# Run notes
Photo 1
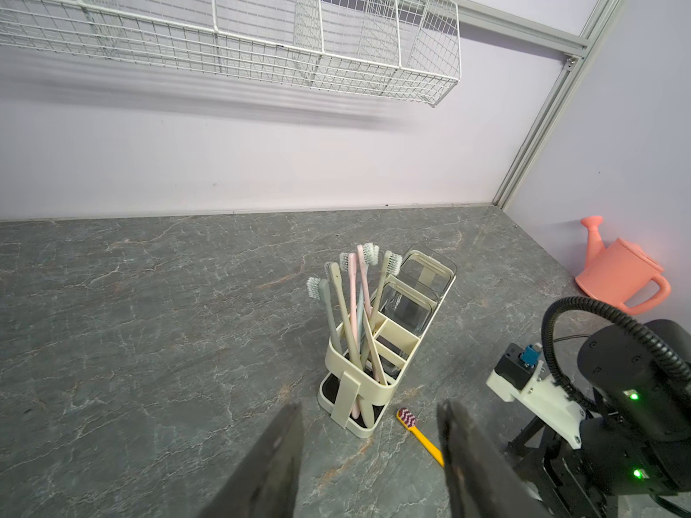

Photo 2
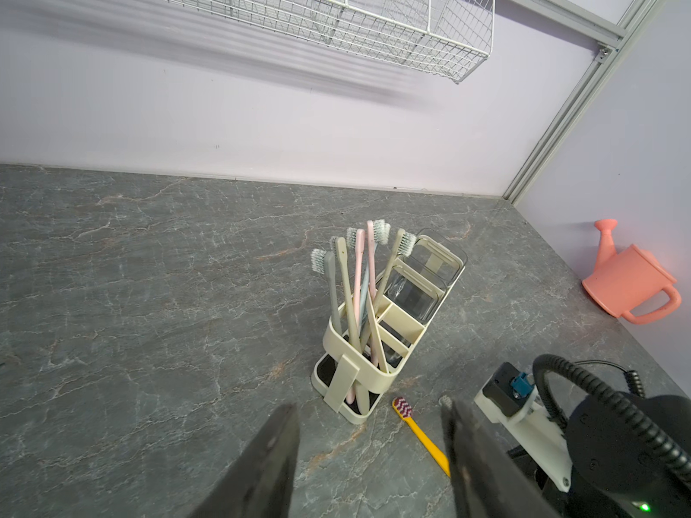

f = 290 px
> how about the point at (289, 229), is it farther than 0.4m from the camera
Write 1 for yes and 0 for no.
1
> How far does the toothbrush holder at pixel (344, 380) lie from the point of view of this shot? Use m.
Looks like 0.288m.
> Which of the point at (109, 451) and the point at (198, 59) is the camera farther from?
It's the point at (198, 59).
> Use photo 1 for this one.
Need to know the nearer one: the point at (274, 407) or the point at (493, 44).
Should be the point at (274, 407).
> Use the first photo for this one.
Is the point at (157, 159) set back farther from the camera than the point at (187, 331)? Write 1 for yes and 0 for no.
1
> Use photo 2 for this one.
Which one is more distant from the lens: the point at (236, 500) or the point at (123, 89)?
The point at (123, 89) is deeper.
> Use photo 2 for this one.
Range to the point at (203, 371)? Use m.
I'd estimate 0.331m.
